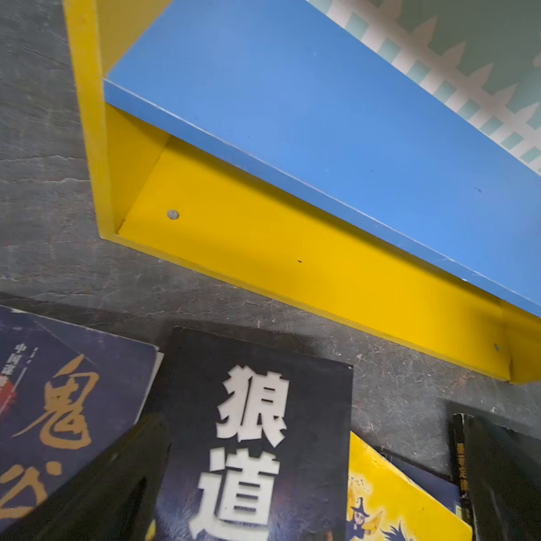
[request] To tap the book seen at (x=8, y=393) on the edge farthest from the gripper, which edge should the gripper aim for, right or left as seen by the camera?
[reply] Left.
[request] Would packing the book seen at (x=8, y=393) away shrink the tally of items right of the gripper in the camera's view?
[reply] No.
